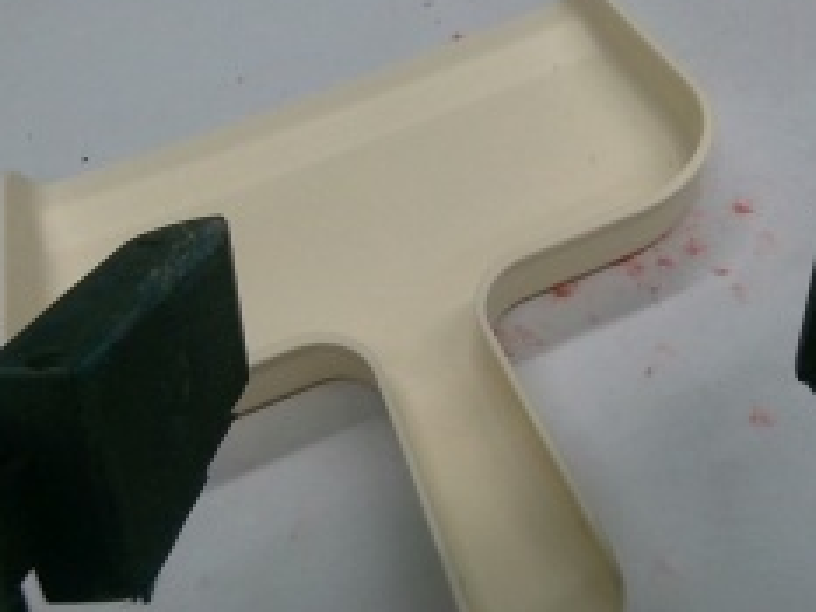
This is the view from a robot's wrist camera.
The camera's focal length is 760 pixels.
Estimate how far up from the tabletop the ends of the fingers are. Roughly 6.1 centimetres
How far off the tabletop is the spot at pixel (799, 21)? Roughly 0.0 centimetres
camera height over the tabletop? Roughly 14.6 centimetres
